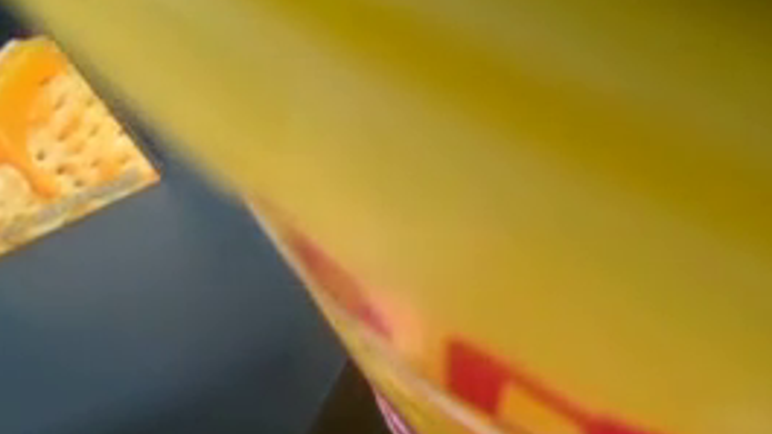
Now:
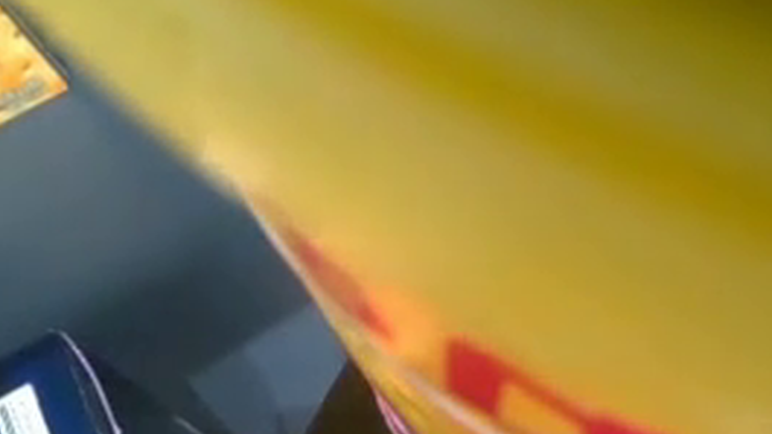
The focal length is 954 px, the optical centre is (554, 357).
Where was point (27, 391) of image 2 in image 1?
out of view
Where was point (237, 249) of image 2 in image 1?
[312, 345]
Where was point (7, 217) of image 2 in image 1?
[98, 301]
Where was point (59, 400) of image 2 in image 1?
out of view
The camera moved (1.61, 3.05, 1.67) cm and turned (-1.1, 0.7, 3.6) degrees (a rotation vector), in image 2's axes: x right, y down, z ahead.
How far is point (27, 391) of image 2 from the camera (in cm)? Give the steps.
Match in image 1: out of view, so can't triangulate
Estimated depth ≈ 17.9 cm
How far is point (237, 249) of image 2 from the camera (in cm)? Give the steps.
Match in image 1: (312, 345)
Lens distortion: small
Without the rotation = (312, 345) rotated by (1.1, -0.7, -3.6) degrees = (299, 342)
Parallax in y = 342 − 249 = 93 px
Pixels from centre = 342 − 357 = -15 px
Depth = (focal length × move down − pixels from centre × move ahead) ÷ parallax = (954 × 3.05 − (-15) × 1.67) ÷ 93 = (2909.7 − (-25.05)) ÷ 93 = 2934.75 ÷ 93 = 31.6 cm
